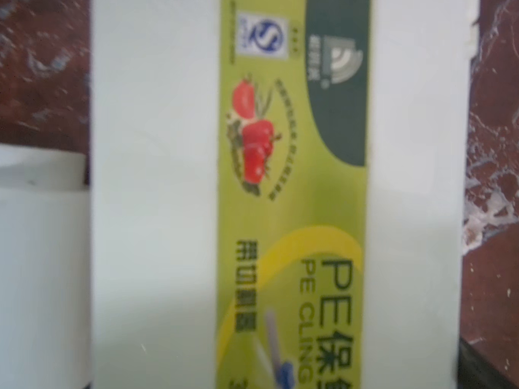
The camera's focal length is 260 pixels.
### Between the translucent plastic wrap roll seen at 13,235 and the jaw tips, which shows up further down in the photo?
The jaw tips

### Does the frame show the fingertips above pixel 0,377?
Yes

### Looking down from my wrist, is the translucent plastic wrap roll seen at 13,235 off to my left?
Yes

